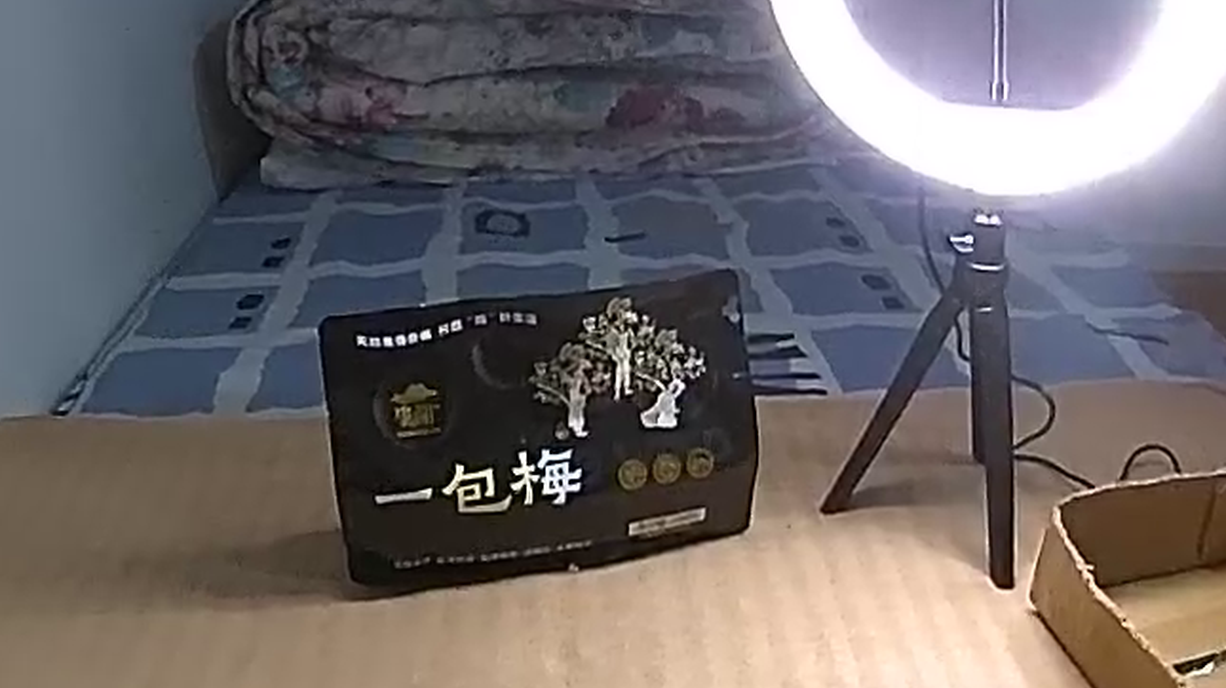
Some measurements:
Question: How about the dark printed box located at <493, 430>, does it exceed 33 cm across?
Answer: no

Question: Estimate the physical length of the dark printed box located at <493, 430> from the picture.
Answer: approximately 23.6 cm

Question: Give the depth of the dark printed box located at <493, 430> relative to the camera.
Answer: approximately 62.7 cm

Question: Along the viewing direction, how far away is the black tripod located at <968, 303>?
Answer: approximately 60.7 cm

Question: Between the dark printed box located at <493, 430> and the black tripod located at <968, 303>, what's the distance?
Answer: approximately 27.5 cm

